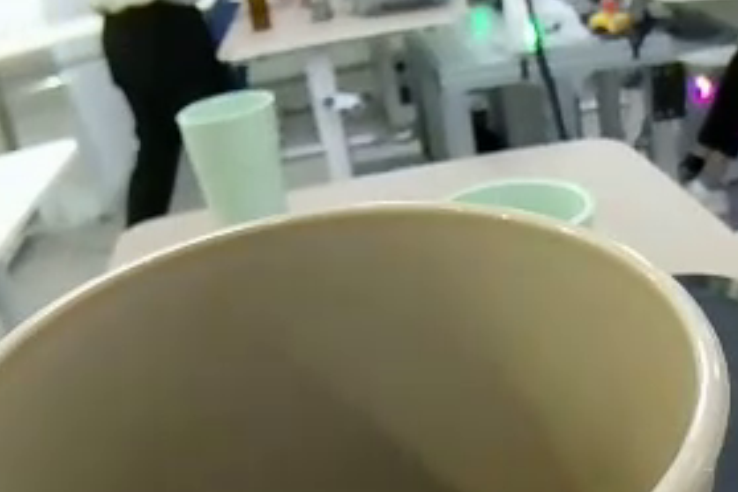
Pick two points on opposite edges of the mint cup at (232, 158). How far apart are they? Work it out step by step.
True size ≈ 7.6 cm
Edges: (195, 166), (278, 150)
Size in the image = √((278 − 195)² + (166 − 150)²) = 85 px
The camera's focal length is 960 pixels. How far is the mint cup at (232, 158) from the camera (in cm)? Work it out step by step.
Depth = focal length × true size ÷ size in the image = 960 × 7.6 ÷ 85 = 85.8 cm
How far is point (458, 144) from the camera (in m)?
2.466
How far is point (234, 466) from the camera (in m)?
0.128
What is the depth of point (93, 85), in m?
4.264
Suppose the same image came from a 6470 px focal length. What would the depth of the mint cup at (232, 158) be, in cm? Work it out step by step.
Depth = focal length × true size ÷ size in the image = 6470 × 7.6 ÷ 85 = 578.5 cm
